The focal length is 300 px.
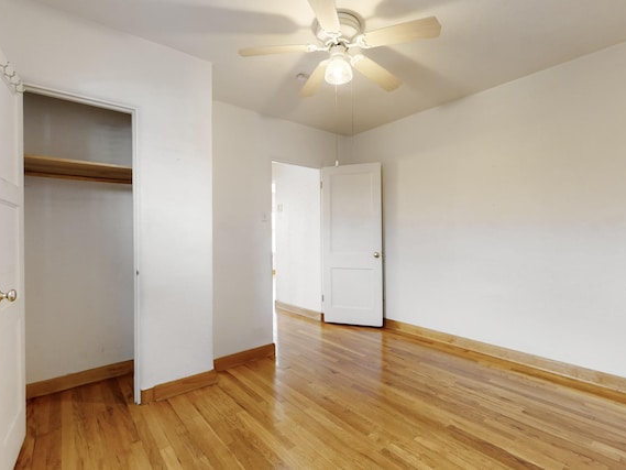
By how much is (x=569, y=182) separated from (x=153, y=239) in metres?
3.43

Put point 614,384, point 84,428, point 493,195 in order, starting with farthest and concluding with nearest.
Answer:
point 493,195, point 614,384, point 84,428

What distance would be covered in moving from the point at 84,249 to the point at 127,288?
474 mm

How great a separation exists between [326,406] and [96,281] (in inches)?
83.8

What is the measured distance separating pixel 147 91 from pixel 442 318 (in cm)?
356

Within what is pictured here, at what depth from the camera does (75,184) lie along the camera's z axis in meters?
2.38

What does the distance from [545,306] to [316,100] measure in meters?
2.92

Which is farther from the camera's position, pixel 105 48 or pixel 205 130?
pixel 205 130

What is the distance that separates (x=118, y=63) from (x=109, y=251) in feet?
4.85

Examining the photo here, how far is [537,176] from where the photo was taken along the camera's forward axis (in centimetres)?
276

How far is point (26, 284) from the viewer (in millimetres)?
2196

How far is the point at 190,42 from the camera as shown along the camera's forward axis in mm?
2202

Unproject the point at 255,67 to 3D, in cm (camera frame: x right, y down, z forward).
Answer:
(-48, -141, 251)

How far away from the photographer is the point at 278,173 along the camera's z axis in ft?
16.3

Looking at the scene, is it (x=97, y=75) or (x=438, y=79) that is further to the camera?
(x=438, y=79)

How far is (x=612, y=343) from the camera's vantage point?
2.39m

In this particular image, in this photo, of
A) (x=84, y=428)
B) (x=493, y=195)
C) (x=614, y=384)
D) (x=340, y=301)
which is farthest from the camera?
(x=340, y=301)

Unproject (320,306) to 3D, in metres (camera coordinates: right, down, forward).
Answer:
(0.11, 1.02, 4.27)

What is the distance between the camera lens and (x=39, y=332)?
7.36ft

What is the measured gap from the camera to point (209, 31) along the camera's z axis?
82.1 inches

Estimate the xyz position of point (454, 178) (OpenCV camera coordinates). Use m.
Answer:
(1.56, -0.62, 3.32)

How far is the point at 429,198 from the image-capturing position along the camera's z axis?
3.54 m
